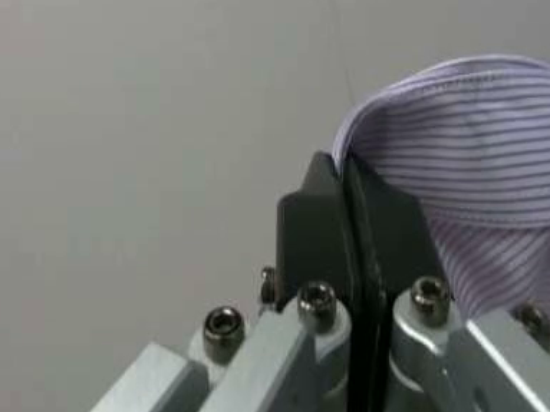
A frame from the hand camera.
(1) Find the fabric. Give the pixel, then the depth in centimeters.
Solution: (499,170), 14.5 cm
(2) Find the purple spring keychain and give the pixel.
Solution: Purple spring keychain not found
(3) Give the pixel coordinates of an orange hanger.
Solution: Not in frame
